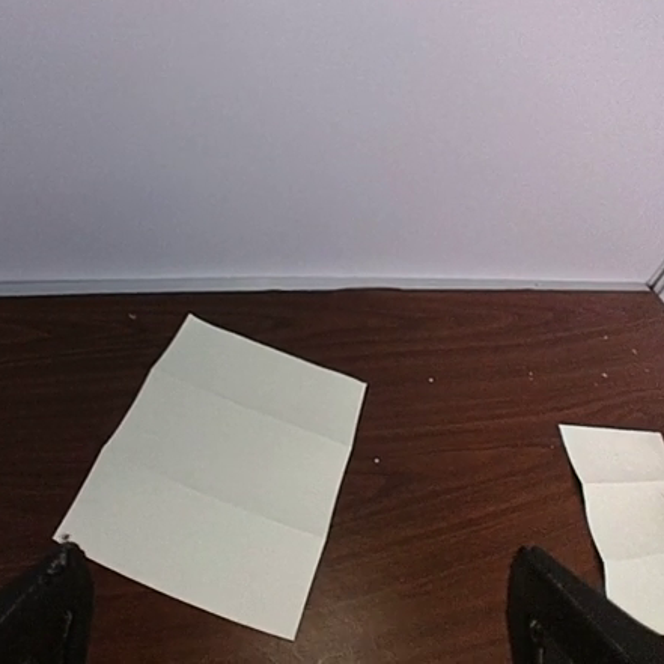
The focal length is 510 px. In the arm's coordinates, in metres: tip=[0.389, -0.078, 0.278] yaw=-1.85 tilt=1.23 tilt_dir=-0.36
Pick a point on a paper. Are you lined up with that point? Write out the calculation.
Paper: at (207, 502)
Going straight down, the gripper lands: below the picture
Offset right in the picture ≈ -0.016 m
Offset up in the picture ≈ 0.136 m
Picture right, in the arm's axes = (cos(yaw), sin(yaw)) = (cos(-1.85), sin(-1.85)) = (-0.276, -0.961)
Picture up, in the arm's axes = (-sin(yaw), cos(yaw)) = (0.961, -0.276)
Move = offset right * picture right + offset up * picture up = -0.016 * (-0.276, -0.961) + 0.136 * (0.961, -0.276) = (0.135, -0.022) m
Goal = tip + move = (0.389, -0.078) + (0.135, -0.022) = (0.524, -0.100) m
Length of the move = sqrt(0.135^2 + (-0.022)^2) = 0.137 m
Lined up (within 0.02 m)? 0.137 >= 0.02, so no
